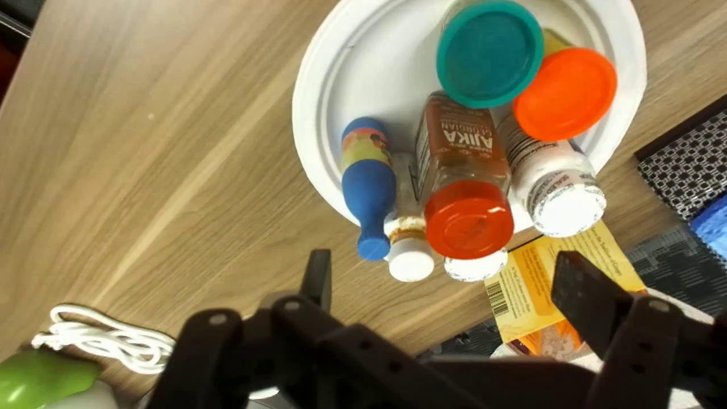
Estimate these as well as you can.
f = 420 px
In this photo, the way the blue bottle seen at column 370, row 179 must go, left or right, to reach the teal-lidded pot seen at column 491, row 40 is right.
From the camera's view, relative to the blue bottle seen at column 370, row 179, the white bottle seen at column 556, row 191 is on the right.
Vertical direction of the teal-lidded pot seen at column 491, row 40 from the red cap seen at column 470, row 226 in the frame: up
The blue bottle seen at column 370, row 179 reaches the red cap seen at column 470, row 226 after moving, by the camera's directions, 1.9 in to the right, 1.0 in down and 1.1 in back.
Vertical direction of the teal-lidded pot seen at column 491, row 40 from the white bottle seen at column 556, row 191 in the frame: up
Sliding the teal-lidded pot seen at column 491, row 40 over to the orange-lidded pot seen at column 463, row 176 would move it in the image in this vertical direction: down.
